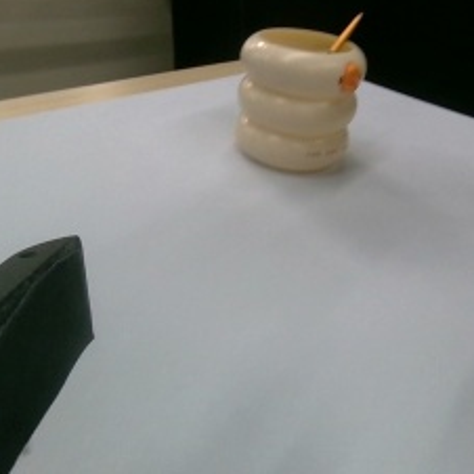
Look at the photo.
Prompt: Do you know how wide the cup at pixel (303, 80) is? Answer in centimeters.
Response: 9.4

